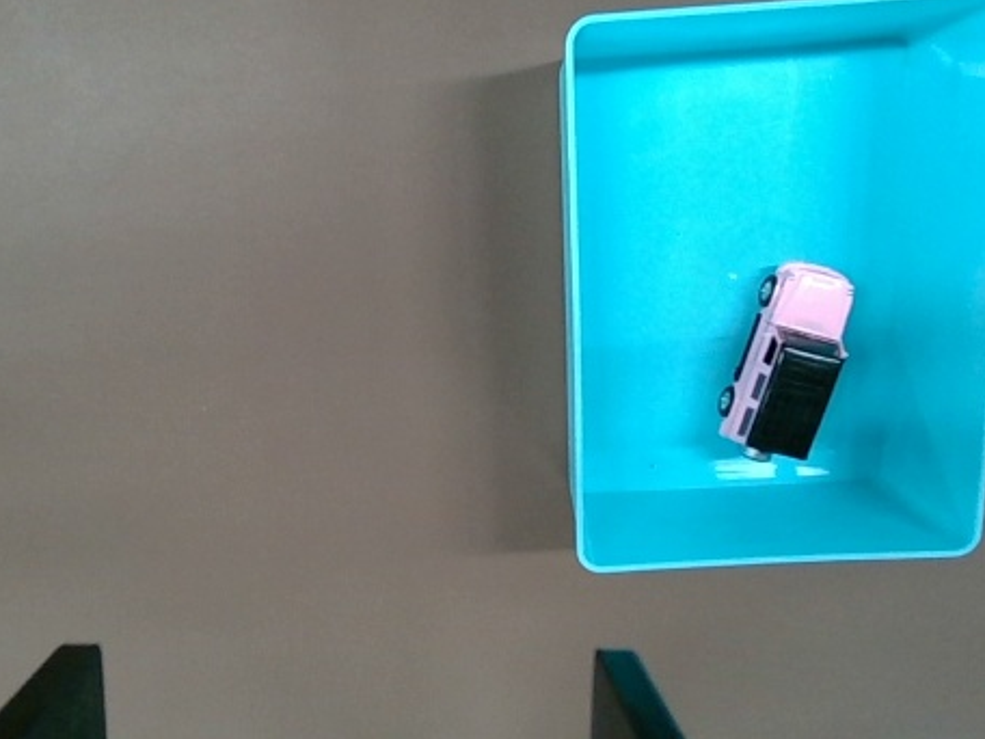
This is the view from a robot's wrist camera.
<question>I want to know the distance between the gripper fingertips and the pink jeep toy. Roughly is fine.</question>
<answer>The gap is 40 cm.</answer>
